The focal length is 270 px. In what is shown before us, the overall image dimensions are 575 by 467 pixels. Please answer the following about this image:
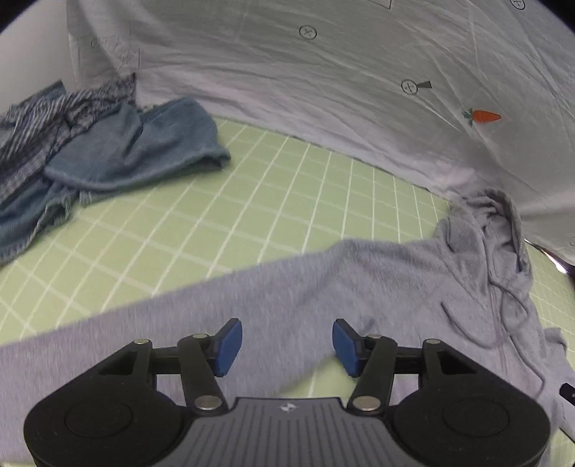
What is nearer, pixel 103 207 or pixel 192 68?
pixel 103 207

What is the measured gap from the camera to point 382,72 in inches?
13.22

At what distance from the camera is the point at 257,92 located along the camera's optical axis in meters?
0.416

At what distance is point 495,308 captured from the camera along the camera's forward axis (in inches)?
10.34

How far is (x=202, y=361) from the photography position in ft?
0.265

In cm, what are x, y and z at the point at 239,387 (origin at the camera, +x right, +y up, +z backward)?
(-3.5, -9.4, -18.6)

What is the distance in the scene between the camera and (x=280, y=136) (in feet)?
1.368

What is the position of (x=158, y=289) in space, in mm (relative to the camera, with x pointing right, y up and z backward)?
(-114, -23, -220)

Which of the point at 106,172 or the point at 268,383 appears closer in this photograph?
the point at 268,383

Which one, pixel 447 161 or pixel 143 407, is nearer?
pixel 143 407

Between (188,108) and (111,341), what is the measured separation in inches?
14.88

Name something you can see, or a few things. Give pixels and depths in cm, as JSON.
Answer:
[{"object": "mat", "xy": [288, 201], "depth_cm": 32.0}, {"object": "grey zip hoodie", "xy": [377, 283], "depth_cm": 27.3}]

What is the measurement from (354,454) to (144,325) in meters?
0.204

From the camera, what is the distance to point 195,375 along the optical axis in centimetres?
7.2

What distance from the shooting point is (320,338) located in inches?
8.85

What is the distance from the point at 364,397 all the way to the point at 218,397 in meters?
0.038

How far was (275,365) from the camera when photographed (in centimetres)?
20.3

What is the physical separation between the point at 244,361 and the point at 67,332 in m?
0.163
